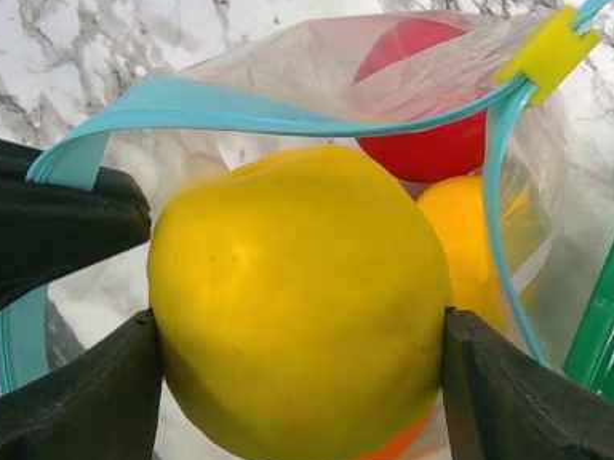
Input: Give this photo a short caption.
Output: Gripper holding an object over a clear bag
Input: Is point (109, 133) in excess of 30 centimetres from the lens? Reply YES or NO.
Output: NO
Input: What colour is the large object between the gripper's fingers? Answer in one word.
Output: Yellow
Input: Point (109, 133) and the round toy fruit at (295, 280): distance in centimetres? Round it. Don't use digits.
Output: five centimetres
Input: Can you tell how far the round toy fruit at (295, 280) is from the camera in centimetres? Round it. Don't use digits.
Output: twelve centimetres
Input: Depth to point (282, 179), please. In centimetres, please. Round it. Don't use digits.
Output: thirteen centimetres
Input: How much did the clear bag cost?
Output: Can't tell from the photo.
